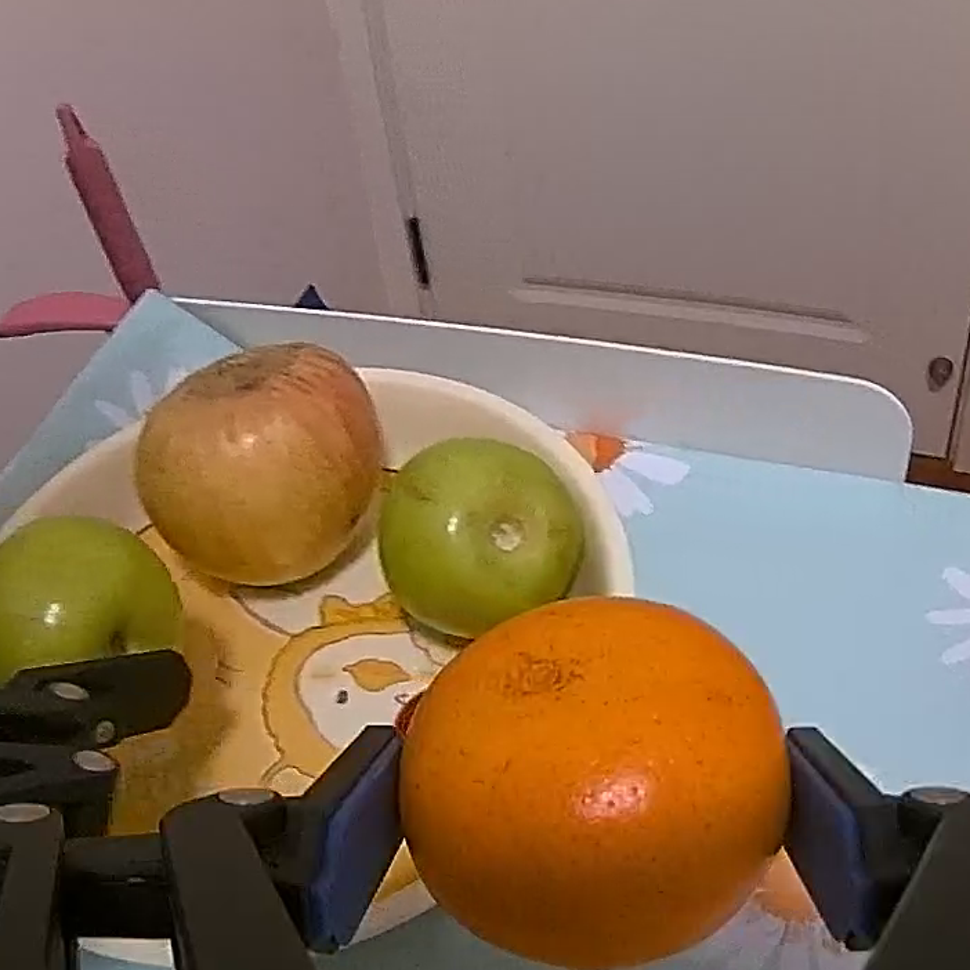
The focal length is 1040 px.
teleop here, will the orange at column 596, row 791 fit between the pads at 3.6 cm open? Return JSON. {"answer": false}
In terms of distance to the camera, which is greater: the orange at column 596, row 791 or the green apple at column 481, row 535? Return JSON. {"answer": "green apple"}
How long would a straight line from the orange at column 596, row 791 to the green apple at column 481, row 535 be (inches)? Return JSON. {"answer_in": 5.7}
